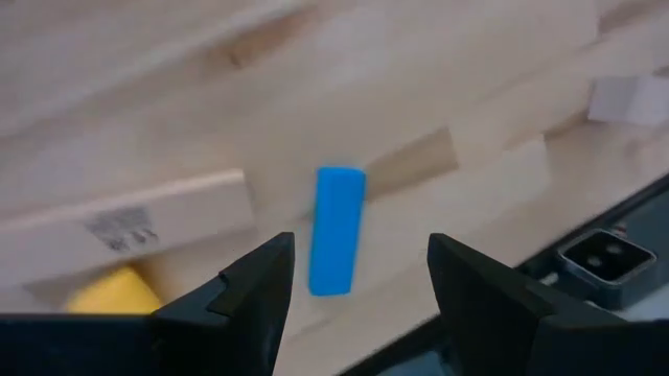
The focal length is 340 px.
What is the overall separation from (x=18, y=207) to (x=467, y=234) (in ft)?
0.85

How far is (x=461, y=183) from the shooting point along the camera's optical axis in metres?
0.23

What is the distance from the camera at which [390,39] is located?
186 millimetres

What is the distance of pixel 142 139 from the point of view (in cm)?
16.4

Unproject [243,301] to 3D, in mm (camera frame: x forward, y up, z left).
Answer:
(62, -20, 17)

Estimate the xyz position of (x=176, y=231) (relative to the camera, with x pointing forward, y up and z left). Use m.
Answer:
(0.173, -0.021, 0.082)

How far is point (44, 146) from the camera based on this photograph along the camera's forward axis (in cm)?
15.3

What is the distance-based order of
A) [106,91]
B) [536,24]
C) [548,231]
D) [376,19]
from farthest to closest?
[548,231], [536,24], [376,19], [106,91]

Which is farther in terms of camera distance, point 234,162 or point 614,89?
point 614,89

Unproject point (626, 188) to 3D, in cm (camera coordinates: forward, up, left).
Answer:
(27.8, 0.2, -24.0)

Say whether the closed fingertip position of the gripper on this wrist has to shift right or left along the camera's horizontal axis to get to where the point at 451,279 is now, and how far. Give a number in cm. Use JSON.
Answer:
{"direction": "right", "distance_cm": 2.1}

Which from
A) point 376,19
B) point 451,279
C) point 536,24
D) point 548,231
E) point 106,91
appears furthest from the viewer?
point 548,231

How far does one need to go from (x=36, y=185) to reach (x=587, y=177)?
0.35m

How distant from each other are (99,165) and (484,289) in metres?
0.17

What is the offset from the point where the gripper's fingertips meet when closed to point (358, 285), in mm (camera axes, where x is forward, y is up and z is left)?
(116, -44, -4)

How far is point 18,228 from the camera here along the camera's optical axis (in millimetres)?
158

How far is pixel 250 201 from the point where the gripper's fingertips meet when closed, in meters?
0.10

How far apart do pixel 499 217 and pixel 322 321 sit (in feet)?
0.48

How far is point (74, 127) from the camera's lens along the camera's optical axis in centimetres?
15.5

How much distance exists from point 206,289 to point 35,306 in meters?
0.16

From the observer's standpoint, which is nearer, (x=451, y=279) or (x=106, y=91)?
(x=451, y=279)

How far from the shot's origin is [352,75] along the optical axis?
0.19 metres

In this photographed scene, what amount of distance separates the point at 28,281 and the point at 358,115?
0.603ft

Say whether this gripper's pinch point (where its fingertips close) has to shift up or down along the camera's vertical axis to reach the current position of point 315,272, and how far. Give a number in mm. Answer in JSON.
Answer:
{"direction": "down", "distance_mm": 29}

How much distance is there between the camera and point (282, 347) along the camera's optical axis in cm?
22.2

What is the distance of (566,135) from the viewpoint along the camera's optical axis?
24.2 cm
